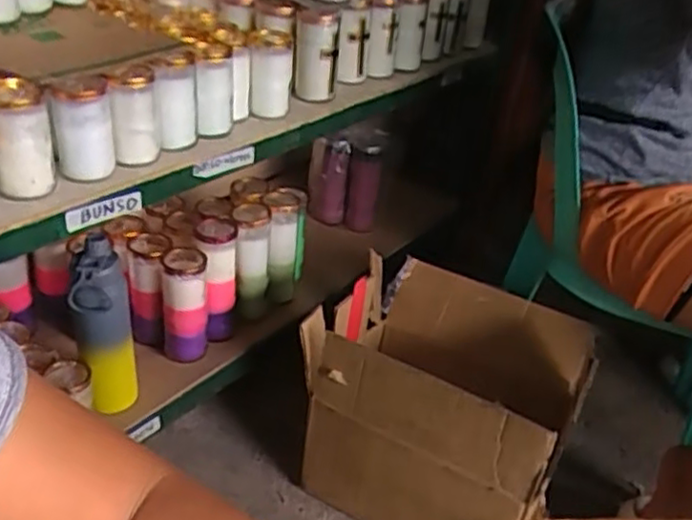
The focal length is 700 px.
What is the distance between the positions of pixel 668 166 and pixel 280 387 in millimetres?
735

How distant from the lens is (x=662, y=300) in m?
1.002

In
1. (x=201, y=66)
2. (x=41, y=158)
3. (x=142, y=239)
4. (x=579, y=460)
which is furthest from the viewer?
(x=579, y=460)

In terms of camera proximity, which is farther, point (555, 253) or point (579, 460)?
point (579, 460)

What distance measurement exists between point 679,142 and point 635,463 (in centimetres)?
68.8

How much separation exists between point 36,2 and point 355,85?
1.926ft

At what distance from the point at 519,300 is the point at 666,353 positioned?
493 millimetres

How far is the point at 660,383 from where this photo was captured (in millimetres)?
1566

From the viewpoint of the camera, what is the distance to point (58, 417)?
0.931ft

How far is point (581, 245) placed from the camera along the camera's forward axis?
3.606ft

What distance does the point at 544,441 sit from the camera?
36.41 inches

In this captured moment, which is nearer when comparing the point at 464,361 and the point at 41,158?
the point at 41,158

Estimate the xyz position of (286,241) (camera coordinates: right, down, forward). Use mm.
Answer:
(-115, -36, 1360)

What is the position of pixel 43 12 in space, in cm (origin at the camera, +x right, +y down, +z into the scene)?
(-45.4, -37.0, 104.7)

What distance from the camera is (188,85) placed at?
966mm

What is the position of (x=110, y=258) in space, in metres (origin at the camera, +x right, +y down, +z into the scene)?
(-0.341, -0.002, 1.011)

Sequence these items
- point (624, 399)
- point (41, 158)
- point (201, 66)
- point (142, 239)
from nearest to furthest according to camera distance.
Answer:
point (41, 158) < point (201, 66) < point (142, 239) < point (624, 399)

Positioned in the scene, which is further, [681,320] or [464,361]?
[464,361]

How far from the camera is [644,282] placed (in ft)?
3.334

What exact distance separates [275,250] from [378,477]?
483 millimetres

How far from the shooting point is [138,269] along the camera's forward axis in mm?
1195

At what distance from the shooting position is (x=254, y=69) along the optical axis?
1.100 m

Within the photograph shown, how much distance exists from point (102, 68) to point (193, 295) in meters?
0.407
